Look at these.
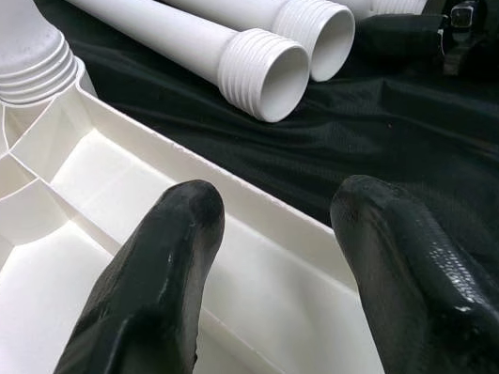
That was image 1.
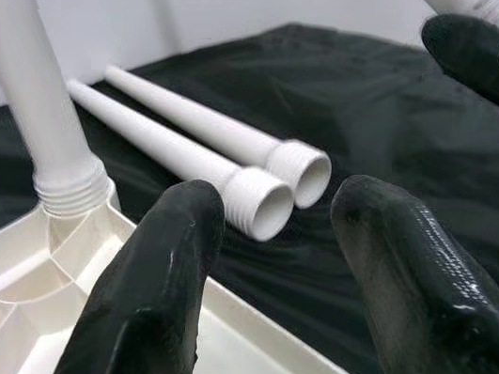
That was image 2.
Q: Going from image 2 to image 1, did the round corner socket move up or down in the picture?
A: up
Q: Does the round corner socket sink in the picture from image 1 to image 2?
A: yes
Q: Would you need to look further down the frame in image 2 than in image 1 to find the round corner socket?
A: yes
